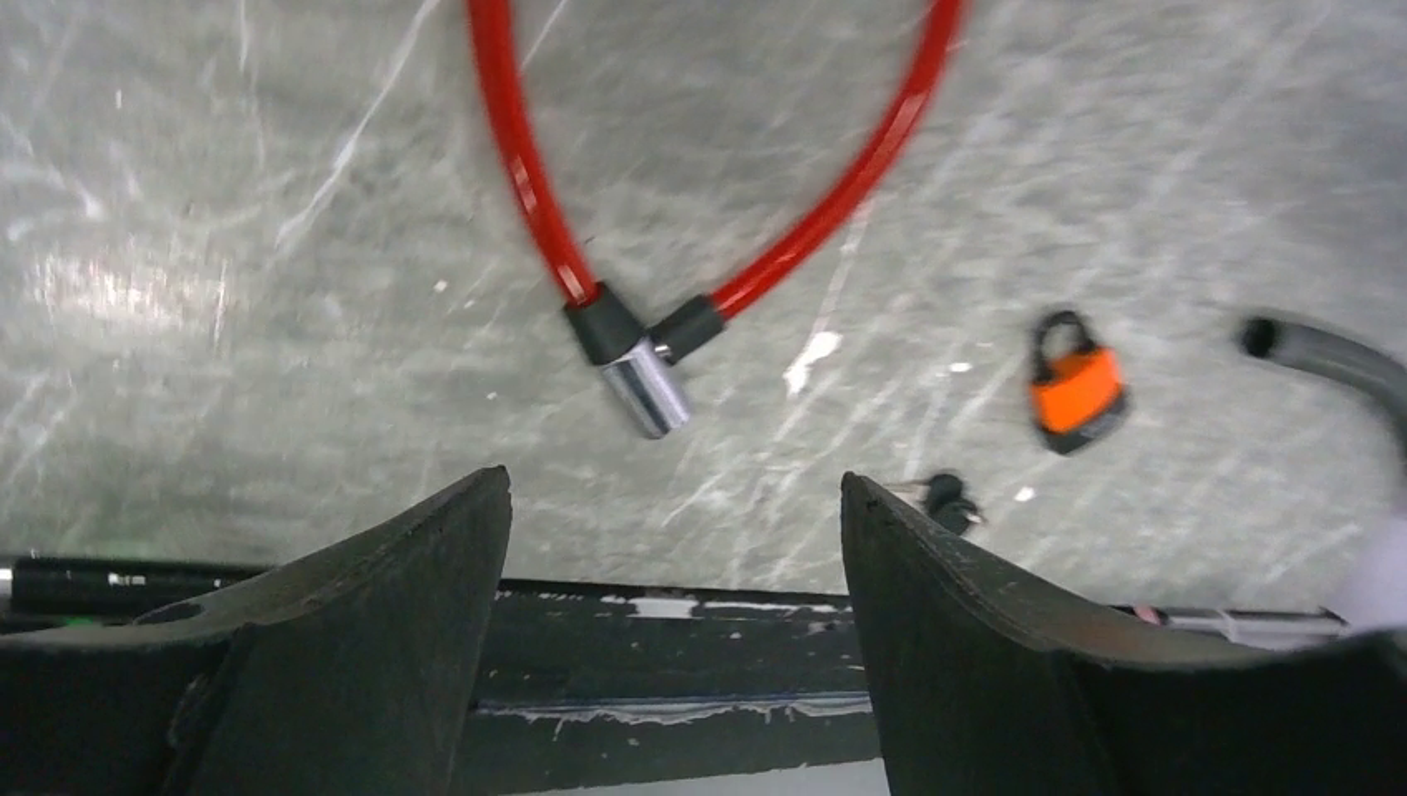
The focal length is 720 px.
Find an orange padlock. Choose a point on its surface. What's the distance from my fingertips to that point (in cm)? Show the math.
Where the fingertips would meet: pixel (672, 486), depth ~ 14.9 cm
Orange padlock: pixel (1077, 385), depth ~ 34.7 cm
Ahead = object depth - fingertip depth = 34.7 - 14.9 = 19.8 cm
Right of the fingertips ~ 18.9 cm
Down from the fingertips ~ -2.6 cm
Distance = sqrt(ahead**2 + right**2 + down**2) = sqrt(19.8**2 + 18.9**2 + (-2.6)**2) = 27.5 cm
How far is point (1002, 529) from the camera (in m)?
0.405
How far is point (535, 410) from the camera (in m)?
0.273
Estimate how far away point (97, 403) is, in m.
0.219
